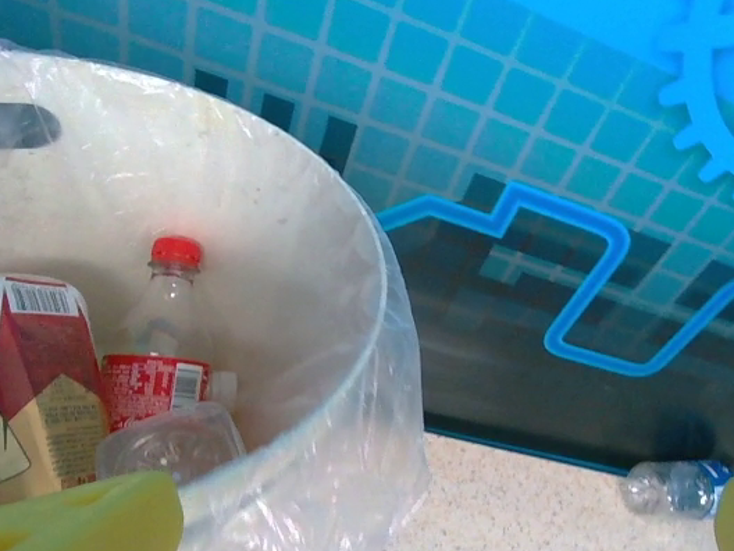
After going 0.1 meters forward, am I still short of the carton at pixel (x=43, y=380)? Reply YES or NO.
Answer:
YES.
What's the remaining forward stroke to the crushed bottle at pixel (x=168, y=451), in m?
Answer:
0.108
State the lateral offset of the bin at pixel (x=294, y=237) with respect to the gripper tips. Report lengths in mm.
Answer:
left by 96
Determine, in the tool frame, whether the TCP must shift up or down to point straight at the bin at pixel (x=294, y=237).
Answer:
down
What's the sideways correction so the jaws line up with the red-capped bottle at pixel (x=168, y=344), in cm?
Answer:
left by 17.7
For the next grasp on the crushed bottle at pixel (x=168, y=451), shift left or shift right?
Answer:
left
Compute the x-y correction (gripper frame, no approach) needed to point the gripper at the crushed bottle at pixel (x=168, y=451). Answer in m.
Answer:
left by 0.120 / down by 0.089
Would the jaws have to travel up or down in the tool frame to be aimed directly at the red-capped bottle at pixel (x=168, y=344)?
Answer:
down
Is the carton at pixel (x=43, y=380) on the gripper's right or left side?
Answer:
left
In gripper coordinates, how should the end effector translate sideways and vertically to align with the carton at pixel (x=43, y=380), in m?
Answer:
left by 0.202 / down by 0.083
